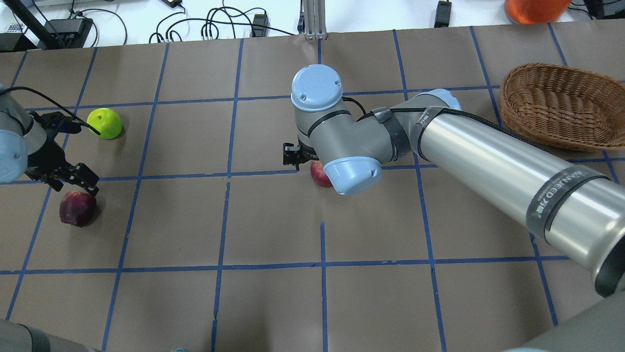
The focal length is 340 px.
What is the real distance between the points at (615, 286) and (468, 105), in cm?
76.9
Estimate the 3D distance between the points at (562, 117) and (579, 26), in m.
0.374
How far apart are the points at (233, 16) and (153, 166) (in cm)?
64.7
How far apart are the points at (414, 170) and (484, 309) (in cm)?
34.7
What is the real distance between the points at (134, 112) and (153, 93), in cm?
8.1
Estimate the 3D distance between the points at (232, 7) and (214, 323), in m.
1.085
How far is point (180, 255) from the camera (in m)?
0.809
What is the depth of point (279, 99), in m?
0.984
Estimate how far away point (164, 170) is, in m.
0.908
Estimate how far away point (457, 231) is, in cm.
80.1
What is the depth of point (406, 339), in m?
0.713
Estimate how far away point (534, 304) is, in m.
0.727
